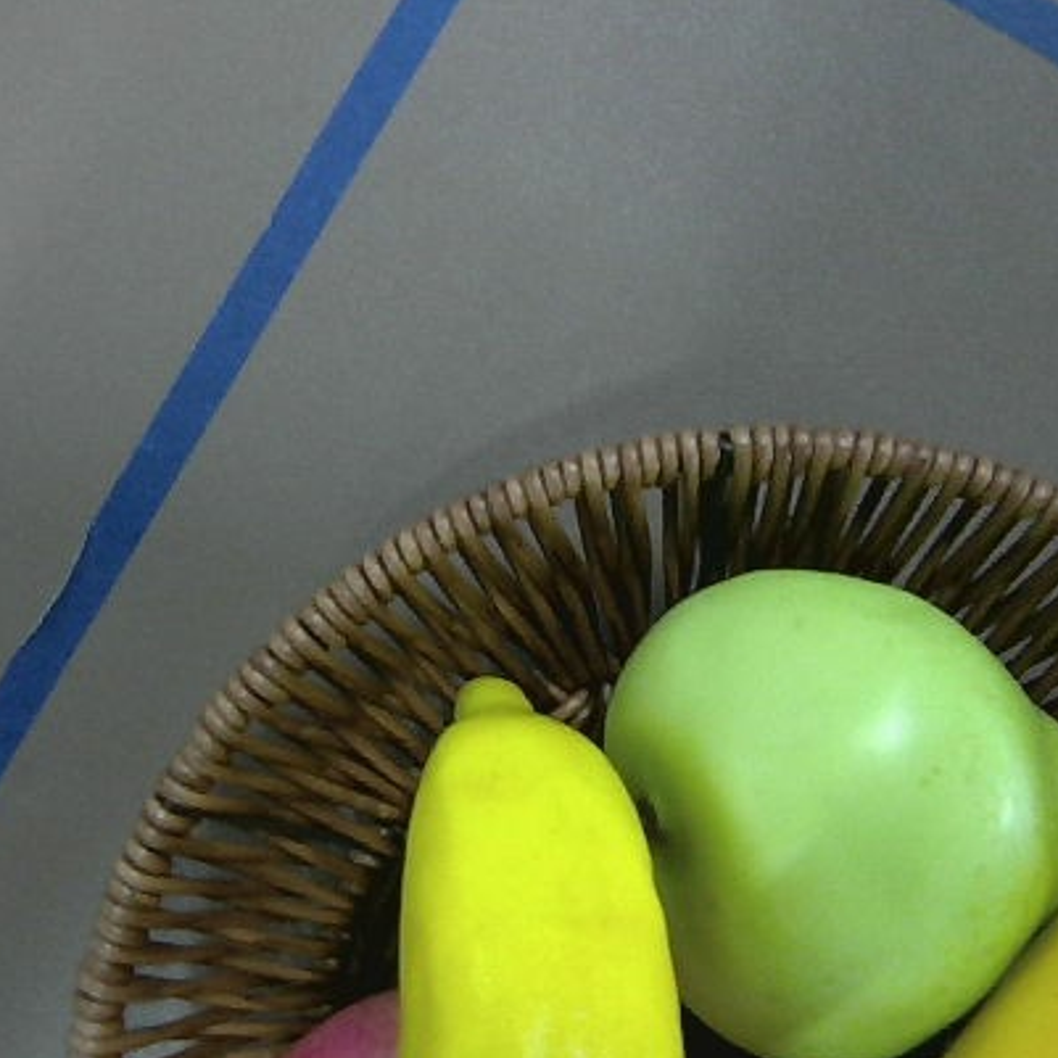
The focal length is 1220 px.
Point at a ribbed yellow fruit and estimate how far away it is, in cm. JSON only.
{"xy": [539, 1043], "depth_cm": 13.4}
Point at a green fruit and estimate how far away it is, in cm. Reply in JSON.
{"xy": [869, 811], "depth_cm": 16.5}
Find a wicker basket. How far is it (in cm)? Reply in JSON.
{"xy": [246, 919], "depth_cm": 21.8}
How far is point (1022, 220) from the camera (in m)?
0.23
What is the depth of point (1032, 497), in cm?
19.1
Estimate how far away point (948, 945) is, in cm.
16.5
